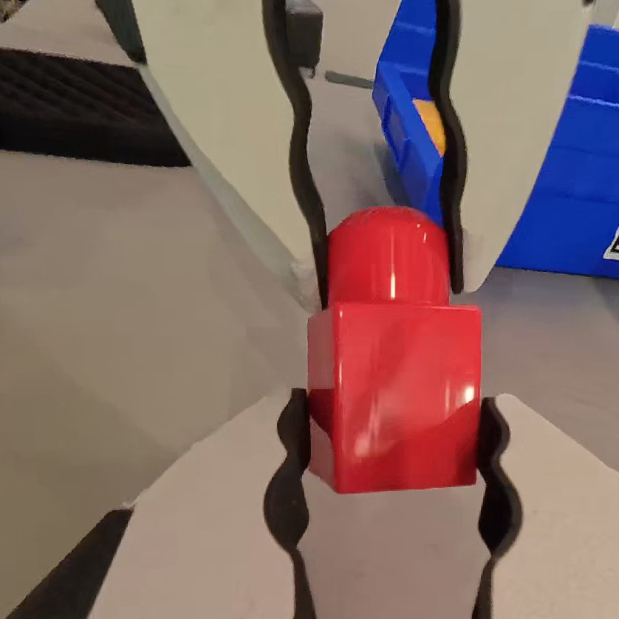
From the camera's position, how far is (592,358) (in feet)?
1.019

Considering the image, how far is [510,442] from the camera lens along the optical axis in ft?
0.332

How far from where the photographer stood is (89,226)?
356 mm

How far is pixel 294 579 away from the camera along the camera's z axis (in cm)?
7.4

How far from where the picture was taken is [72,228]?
0.353 meters

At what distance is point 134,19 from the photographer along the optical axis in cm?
11.6

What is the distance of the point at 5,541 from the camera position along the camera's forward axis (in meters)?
0.190
